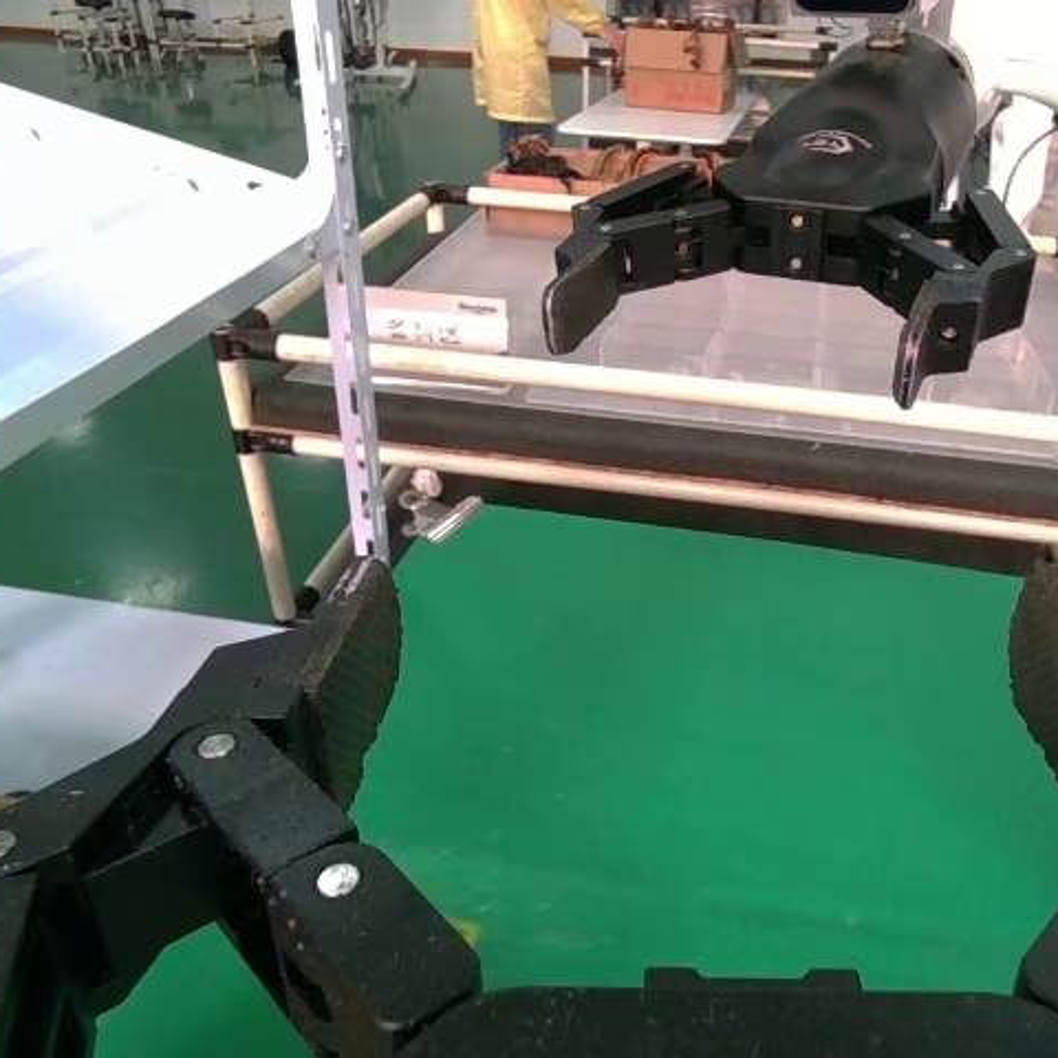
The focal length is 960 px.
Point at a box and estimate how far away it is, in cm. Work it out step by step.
Location: (686, 65)
Opposite edges: (624, 65), (736, 74)
Apparent size = √((736 − 624)² + (74 − 65)²) = 112 px
Real size ≈ 39.8 cm
Distance = focal length × real size / apparent size = 960 × 39.8 / 112 = 341.1 cm
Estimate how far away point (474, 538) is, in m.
0.804
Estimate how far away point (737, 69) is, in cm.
350.7
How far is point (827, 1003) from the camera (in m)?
0.072
